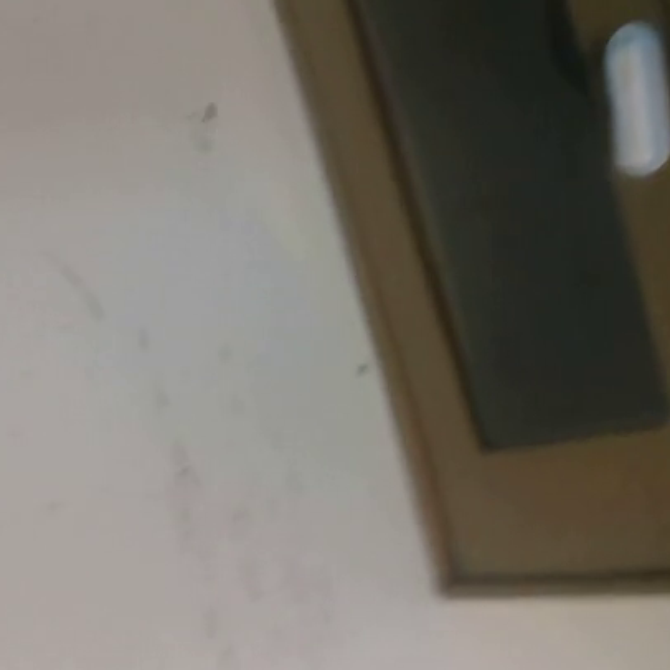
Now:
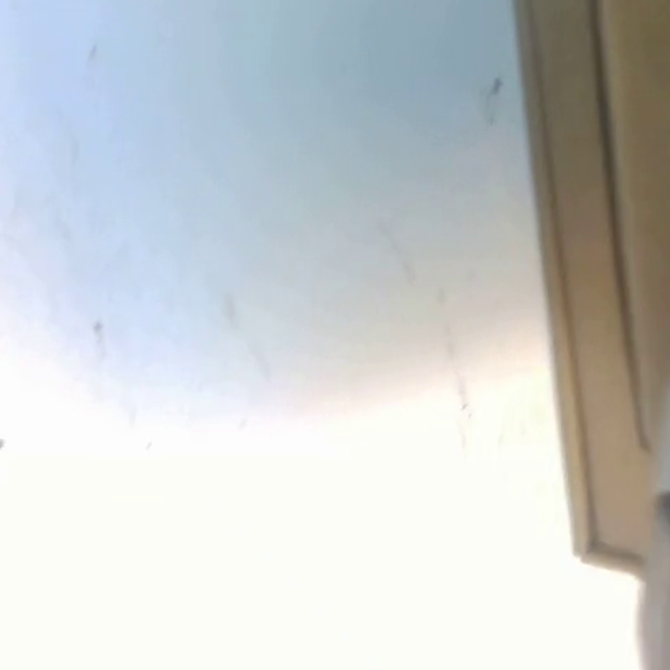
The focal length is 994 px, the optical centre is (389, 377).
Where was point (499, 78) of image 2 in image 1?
[215, 141]
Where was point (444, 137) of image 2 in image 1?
[146, 195]
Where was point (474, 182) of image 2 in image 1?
[193, 244]
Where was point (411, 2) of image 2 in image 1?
[88, 58]
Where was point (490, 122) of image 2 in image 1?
[209, 184]
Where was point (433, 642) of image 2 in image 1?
out of view
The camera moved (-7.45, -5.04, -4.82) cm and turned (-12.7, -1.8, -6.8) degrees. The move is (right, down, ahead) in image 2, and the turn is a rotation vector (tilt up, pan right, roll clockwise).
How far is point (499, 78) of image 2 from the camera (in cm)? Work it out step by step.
Match in image 1: (215, 141)
Lens distortion: small
With the camera's turn undone = (215, 141) rotated by (12.7, 1.8, 6.8) degrees = (279, -126)
Shift in x = 279 − 499 = -220 px
Pixels from centre = 279 − 389 = -110 px
Depth = (focal length × move right − pixels from centre × move ahead) ÷ shift = (994 × (-7.45) − (-110) × (-4.82)) ÷ (-220) = (-7405.3 − 530.2) ÷ (-220) = -7935.5 ÷ (-220) = 36.1 cm
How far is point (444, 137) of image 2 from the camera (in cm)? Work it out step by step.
Match in image 1: (146, 195)
Lens distortion: small
With the camera's turn undone = (146, 195) rotated by (12.7, 1.8, 6.8) degrees = (201, -72)
Shift in x = 201 − 444 = -243 px
Pixels from centre = 201 − 389 = -188 px
Depth = (focal length × move right − pixels from centre × move ahead) ÷ shift = (994 × (-7.45) − (-188) × (-4.82)) ÷ (-243) = (-7405.3 − 906.16) ÷ (-243) = -8311.46 ÷ (-243) = 34.2 cm
